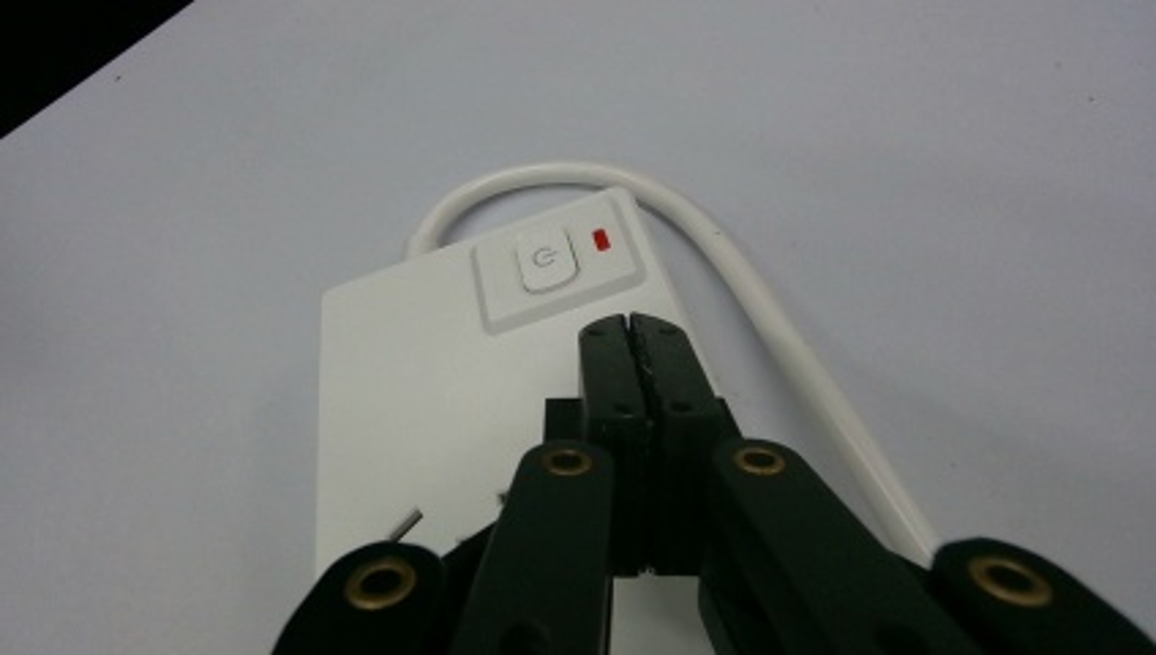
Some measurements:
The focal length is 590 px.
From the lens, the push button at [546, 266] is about 13.6 cm away.
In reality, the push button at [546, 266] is 1.2 cm wide.
